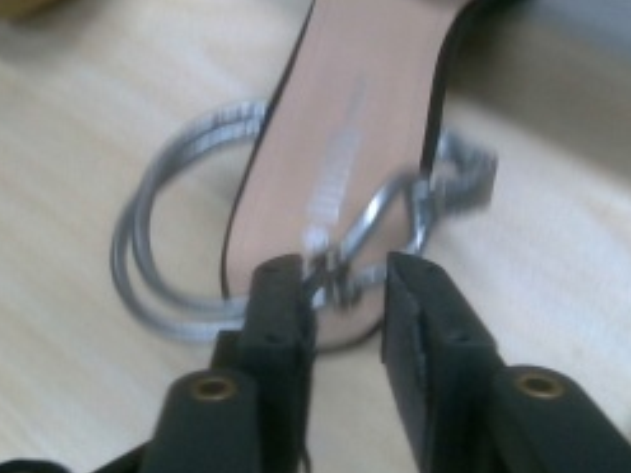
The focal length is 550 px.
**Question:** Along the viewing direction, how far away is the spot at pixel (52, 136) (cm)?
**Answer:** 23.0 cm

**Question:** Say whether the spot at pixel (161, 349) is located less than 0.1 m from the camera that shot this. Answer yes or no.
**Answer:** No

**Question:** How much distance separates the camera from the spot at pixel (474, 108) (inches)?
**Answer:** 8.0 in

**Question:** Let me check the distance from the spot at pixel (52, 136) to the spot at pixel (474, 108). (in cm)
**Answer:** 17.0 cm

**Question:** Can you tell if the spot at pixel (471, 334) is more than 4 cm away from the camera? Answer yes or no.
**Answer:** Yes

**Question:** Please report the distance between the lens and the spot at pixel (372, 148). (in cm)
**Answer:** 17.4 cm

